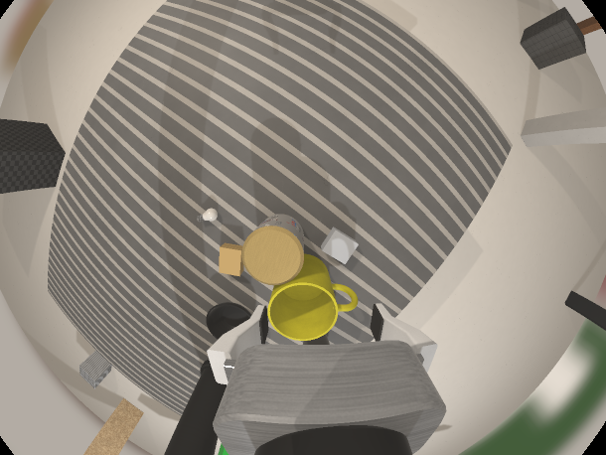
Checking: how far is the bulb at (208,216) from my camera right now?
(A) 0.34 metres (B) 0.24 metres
A
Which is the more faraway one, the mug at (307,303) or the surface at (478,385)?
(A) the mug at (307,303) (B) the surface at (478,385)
B
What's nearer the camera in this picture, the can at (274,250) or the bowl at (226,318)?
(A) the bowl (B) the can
B
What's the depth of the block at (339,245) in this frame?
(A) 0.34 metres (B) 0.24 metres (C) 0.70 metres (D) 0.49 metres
A
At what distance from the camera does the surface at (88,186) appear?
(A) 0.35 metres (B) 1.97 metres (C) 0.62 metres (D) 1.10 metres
A
